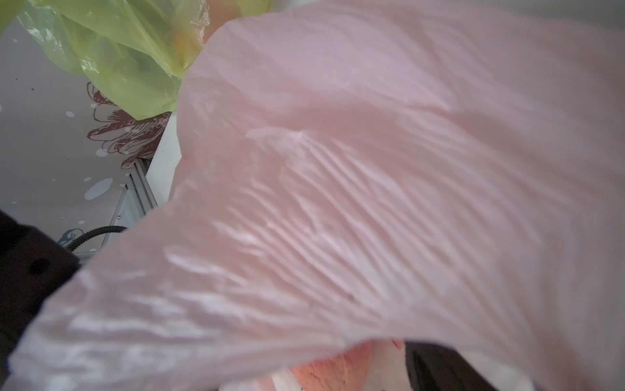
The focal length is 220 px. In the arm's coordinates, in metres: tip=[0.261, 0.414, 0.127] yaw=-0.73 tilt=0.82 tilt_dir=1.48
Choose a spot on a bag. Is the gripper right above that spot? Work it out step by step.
Bag: at (133, 44)
Where the gripper would land: (387, 274)
Error right in the image ~ -0.257 m
Error up in the image ~ 0.240 m
Image right, in the arm's axes = (cos(yaw), sin(yaw)) = (cos(-0.73), sin(-0.73)) = (0.745, -0.667)
Image up, in the arm's axes = (-sin(yaw), cos(yaw)) = (0.667, 0.745)
Move = error right * image right + error up * image up = -0.257 * (0.745, -0.667) + 0.240 * (0.667, 0.745) = (-0.031, 0.350) m
Goal = tip + move = (0.261, 0.414) + (-0.031, 0.350) = (0.230, 0.764) m
Distance to move = sqrt((-0.031)**2 + 0.350**2) = 0.351 m
Lined up (within 0.02 m)? 0.351 >= 0.02, so no
